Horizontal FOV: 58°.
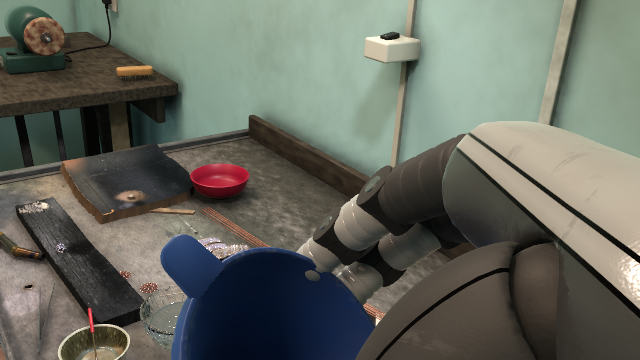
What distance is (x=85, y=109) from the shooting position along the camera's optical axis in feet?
7.260

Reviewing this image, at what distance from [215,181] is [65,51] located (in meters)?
1.127

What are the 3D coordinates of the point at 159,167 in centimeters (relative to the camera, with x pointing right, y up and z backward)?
(-29.3, 2.3, -105.6)

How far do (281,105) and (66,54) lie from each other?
0.981m

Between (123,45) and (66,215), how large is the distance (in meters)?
1.197

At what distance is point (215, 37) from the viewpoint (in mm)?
1380

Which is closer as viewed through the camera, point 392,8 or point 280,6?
point 392,8

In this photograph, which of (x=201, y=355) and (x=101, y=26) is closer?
(x=201, y=355)

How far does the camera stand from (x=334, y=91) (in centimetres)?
104.9

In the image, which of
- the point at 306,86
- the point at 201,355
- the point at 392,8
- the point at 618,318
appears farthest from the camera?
the point at 306,86

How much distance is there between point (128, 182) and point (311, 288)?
85.7cm

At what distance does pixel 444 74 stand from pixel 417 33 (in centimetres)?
7.8

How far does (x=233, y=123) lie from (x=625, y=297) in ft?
4.466

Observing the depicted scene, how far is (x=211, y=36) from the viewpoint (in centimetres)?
139.6

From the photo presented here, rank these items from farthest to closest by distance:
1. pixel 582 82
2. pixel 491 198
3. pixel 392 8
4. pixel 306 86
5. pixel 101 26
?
pixel 101 26 → pixel 306 86 → pixel 392 8 → pixel 582 82 → pixel 491 198

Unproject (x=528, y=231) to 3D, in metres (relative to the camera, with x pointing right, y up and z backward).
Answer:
(0.033, -0.008, -0.091)

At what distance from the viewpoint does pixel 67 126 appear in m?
2.442

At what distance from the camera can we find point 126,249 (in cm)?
82.6

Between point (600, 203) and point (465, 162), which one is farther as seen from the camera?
point (465, 162)

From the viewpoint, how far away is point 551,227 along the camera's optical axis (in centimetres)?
8.5

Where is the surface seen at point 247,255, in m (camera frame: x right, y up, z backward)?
(-0.022, -0.023, -0.176)

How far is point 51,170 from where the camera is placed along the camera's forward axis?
1.045 m

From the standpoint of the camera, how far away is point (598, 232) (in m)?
0.075
